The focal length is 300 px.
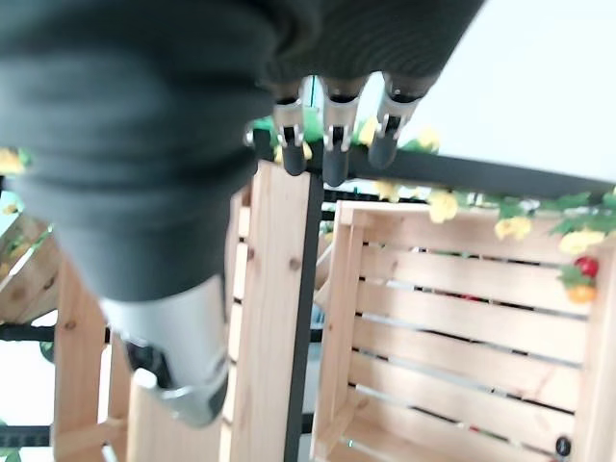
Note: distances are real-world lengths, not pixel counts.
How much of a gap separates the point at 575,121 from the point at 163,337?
1067mm

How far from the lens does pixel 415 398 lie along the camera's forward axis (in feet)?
1.967

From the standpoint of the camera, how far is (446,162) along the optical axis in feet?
1.076

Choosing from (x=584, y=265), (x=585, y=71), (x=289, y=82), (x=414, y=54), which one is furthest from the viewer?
(x=585, y=71)

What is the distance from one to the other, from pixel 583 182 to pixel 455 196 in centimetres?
14.9

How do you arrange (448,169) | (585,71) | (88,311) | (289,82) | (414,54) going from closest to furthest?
(414,54)
(289,82)
(448,169)
(88,311)
(585,71)

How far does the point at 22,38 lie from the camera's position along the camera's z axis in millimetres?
41

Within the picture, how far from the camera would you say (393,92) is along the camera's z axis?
0.116 m

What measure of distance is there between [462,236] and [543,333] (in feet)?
0.658

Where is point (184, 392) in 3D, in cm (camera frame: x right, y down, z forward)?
(-3.2, 4.2, 8.8)

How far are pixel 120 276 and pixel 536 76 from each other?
1.160m

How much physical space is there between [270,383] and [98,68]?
0.878 feet

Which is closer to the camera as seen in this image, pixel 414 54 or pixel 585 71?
pixel 414 54

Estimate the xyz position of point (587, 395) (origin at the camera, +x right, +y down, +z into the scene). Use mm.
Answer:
(436, 222, 443)

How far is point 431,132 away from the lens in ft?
1.094

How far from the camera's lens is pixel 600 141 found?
71.6cm

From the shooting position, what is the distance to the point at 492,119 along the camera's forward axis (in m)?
0.940

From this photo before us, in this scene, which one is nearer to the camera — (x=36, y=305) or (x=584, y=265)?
(x=584, y=265)

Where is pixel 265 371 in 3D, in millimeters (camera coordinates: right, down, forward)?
(-24, 108, 262)

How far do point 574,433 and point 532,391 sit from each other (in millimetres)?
76

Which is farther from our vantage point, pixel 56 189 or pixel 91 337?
pixel 91 337

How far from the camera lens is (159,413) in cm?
18.0

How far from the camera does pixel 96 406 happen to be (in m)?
0.594
